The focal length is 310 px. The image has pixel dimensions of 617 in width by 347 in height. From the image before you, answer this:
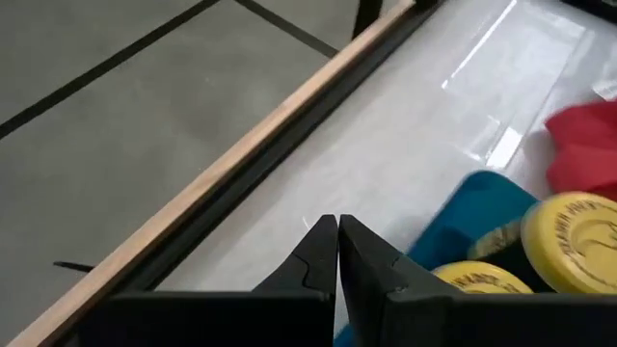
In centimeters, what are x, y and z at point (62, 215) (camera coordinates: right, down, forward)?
(-91.5, 14.5, 113.9)

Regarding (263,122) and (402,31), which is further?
(402,31)

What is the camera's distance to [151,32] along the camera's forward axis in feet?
5.194

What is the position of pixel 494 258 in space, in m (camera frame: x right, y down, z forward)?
(0.102, 0.046, 0.173)

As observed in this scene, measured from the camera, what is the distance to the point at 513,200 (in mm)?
195

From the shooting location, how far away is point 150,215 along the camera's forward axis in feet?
3.769

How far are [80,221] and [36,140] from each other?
1.475 ft

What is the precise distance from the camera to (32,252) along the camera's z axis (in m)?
1.080

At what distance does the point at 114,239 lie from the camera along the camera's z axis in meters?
1.106

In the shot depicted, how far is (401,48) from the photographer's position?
1.121 ft

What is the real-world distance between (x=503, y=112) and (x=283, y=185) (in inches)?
9.01

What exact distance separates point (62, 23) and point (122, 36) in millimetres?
336

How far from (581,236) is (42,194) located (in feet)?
5.042

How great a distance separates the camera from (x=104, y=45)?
152.7 cm

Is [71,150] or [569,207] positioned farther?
[71,150]

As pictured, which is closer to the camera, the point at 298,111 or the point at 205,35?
the point at 298,111

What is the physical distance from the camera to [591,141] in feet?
0.849

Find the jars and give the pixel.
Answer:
(569, 226)
